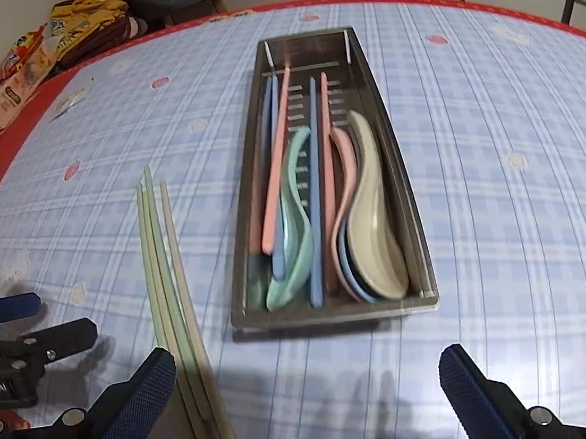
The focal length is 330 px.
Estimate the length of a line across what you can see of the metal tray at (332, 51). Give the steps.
Actual size ≈ 9.5 cm
Edge pixels: (239, 191), (404, 167)
Size in the image = √((404 − 239)² + (191 − 167)²) = 167 px
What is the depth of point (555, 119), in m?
0.23
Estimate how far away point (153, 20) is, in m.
0.76
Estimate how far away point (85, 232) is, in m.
0.25
